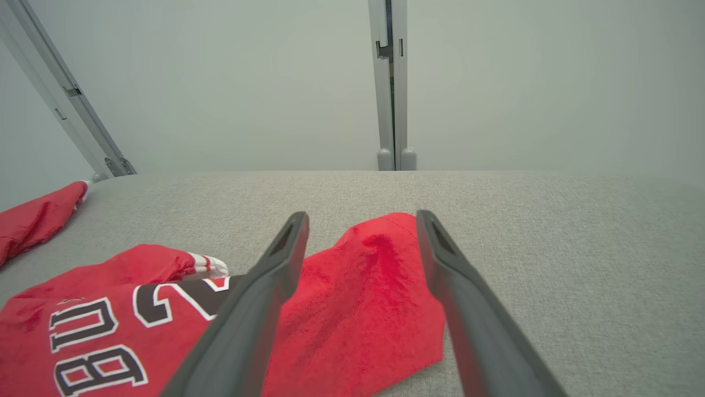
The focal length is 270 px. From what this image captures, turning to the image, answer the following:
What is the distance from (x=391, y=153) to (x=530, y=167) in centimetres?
35.7

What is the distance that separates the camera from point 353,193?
36.5 centimetres

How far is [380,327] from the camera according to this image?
18.1cm

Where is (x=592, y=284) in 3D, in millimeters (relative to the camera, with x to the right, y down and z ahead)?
(198, 72, 217)

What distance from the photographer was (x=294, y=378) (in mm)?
162

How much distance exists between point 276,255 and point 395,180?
31.9 centimetres

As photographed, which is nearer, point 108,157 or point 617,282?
point 617,282

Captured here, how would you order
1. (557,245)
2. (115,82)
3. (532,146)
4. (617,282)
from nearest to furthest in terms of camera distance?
(617,282)
(557,245)
(532,146)
(115,82)

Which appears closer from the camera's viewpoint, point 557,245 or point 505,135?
point 557,245

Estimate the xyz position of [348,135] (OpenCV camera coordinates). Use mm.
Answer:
(-10, -169, 756)

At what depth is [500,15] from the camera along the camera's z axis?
52.6cm

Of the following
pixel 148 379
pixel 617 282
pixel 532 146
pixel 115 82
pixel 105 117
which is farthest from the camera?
pixel 105 117

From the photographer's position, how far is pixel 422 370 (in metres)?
0.183

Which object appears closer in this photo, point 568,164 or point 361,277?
point 361,277

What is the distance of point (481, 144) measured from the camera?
0.685 metres

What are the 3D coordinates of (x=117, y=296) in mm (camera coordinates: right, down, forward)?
(-156, 66, 175)

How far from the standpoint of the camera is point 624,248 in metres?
0.242

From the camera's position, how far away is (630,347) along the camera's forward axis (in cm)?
17.6

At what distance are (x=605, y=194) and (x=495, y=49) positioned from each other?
0.395m

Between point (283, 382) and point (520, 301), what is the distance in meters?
0.185

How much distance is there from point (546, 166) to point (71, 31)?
136.5 cm

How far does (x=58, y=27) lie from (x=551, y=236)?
4.180ft

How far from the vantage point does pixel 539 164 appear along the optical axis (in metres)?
0.681
